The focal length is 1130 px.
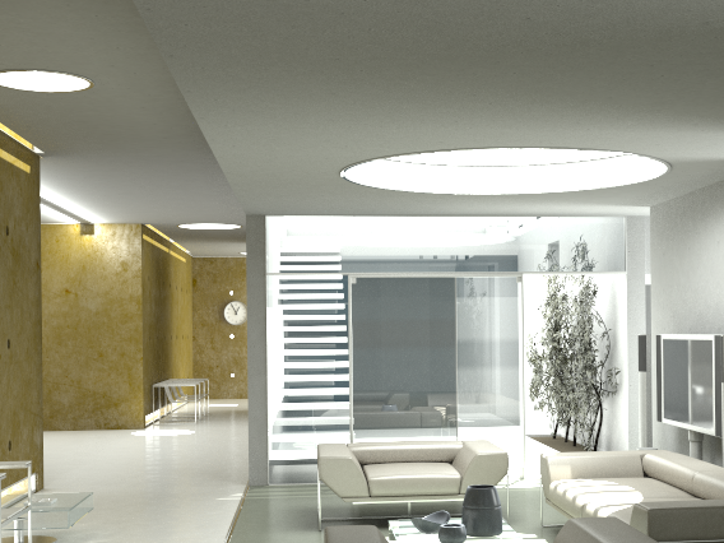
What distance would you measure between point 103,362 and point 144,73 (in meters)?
11.1

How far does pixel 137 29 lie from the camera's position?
6.81m

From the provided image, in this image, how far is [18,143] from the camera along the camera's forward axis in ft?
35.3

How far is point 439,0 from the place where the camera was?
4073mm

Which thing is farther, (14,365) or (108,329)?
(108,329)

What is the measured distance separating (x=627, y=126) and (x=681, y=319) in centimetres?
378

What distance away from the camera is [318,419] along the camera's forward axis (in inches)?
448

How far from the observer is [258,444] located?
11331 mm

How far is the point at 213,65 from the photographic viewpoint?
509cm

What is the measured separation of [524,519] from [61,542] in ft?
11.6

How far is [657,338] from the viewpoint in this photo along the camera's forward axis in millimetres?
9830

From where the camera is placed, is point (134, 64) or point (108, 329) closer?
point (134, 64)

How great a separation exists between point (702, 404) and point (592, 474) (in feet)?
3.79

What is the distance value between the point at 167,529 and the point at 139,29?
3.99m

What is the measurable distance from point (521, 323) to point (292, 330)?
2.33 metres

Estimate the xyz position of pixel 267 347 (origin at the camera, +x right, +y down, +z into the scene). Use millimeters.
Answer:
(-942, 761, 11381)

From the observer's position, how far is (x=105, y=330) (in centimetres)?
1839

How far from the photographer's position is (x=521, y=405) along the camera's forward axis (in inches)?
451

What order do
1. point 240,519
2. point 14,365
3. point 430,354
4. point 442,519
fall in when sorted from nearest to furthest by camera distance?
point 442,519, point 240,519, point 14,365, point 430,354

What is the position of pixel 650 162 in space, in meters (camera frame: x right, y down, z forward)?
(2.25, -0.85, 8.73)

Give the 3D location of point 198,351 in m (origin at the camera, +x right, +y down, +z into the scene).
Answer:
(-3.75, 1.84, 26.33)

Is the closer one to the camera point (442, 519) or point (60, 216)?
point (442, 519)

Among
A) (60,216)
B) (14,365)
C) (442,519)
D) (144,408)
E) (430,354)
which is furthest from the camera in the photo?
(144,408)
